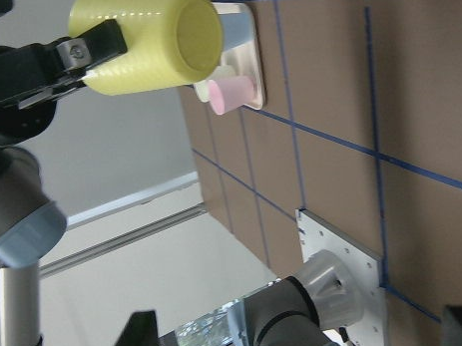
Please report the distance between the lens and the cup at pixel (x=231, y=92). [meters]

It's 0.965 m away.

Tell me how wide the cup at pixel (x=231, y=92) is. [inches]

2.5 in wide.

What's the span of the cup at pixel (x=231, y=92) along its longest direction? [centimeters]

9.5 cm, roughly.

